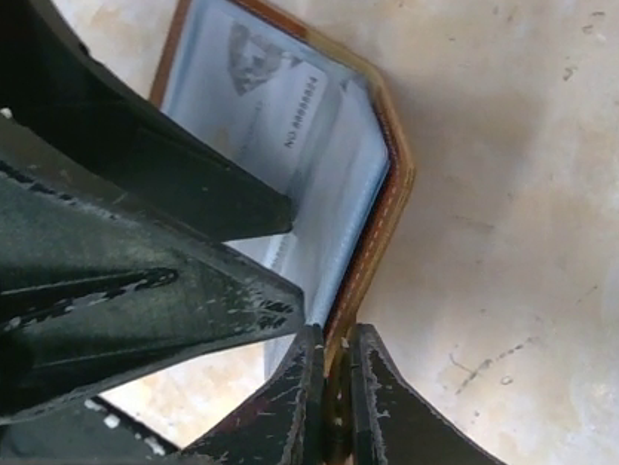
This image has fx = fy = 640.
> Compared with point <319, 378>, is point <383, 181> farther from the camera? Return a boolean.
true
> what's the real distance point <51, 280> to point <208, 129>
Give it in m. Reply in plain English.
The vector from point <51, 280> to point <208, 129> has a length of 0.102 meters.
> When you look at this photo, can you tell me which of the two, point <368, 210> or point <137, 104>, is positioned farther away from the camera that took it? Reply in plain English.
Of the two, point <368, 210> and point <137, 104>, the farther is point <137, 104>.
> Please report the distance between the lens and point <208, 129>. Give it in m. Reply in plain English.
From the lens, point <208, 129> is about 0.237 meters away.
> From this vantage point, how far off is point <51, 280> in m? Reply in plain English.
Point <51, 280> appears at a camera distance of 0.150 meters.
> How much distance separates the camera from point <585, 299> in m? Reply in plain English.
The z-distance from the camera to point <585, 299> is 0.168 meters.
